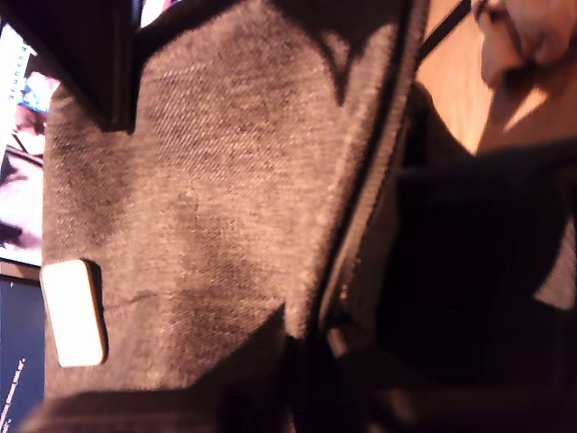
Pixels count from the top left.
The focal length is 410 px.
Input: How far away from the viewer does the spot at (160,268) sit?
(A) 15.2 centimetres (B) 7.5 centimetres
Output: A
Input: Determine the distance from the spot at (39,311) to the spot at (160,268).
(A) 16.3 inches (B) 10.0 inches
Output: A
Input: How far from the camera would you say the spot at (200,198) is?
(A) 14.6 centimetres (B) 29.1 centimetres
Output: A
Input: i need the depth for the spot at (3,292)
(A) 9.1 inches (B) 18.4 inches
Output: B
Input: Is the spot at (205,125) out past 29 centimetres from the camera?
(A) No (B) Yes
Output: A
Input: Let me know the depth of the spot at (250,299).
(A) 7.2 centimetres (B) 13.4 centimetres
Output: B
